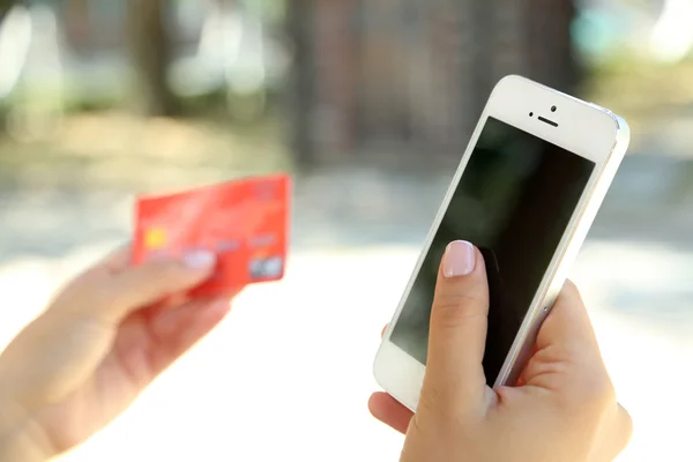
Q: How wide is the white smartphone near (511,225), for grasping purposes (cm)? No need to be exact. Digits only.
A: 5
Q: how long the black phone screen near (504,231) in real life
I need it in cm. No need to be exact. Digits only.
A: 9
Q: Could a parallel gripper set to 2 centimetres close around the black phone screen near (504,231)? (Y/N)
A: N
Q: Where along the depth axis is the black phone screen near (504,231), counting from the camera (cm)? No need to be exact. Digits only.
A: 46
Q: If you measured the white smartphone near (511,225) with a tape, what would you get along its longest side (cm)? No need to be exact. Digits only.
A: 12
Q: What's the camera depth reading for the white smartphone near (511,225) (cm)? No need to be exact. Digits only.
A: 46
